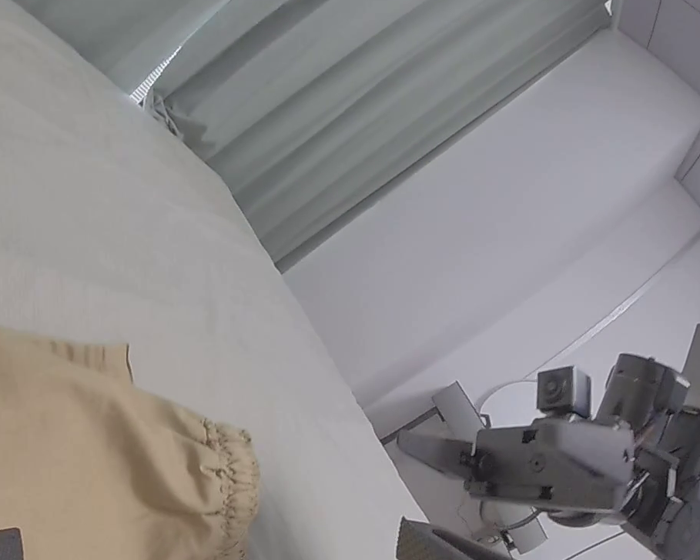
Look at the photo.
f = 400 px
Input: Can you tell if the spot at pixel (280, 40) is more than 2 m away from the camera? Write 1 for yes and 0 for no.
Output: 0
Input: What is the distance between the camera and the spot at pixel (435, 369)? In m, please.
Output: The depth is 2.516 m.
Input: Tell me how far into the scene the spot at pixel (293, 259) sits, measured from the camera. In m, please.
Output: 2.238 m.
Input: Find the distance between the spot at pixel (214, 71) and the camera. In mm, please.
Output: I'd say 1210 mm.
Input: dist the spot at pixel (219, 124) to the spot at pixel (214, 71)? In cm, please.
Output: ~20.7 cm
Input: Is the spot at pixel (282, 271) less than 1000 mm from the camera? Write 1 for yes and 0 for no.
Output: 0
